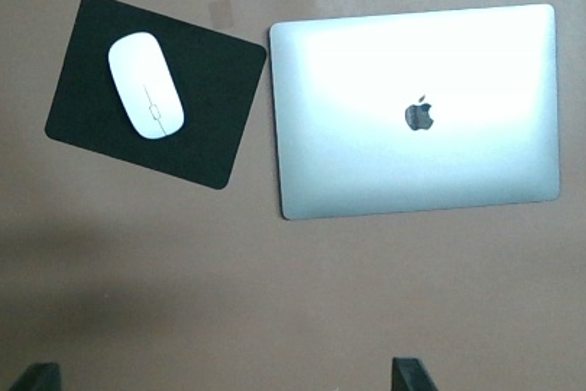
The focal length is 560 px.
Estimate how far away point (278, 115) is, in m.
0.602
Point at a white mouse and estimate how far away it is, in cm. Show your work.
Location: (139, 70)
Endpoints: (127, 37), (164, 136)
Apparent size = sqrt((164 - 127)^2 + (136 - 37)^2) = 106 px
True size: about 11.0 cm
Depth = focal length * true size / apparent size = 560 * 11.0 / 106 = 58.1 cm
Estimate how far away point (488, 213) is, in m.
0.616
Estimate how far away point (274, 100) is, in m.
0.602
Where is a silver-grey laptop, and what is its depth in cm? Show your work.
Location: (407, 110)
Endpoints: (276, 121), (556, 102)
Apparent size = sqrt((556 - 276)^2 + (121 - 102)^2) = 281 px
True size: about 30.1 cm
Depth = focal length * true size / apparent size = 560 * 30.1 / 281 = 60.0 cm
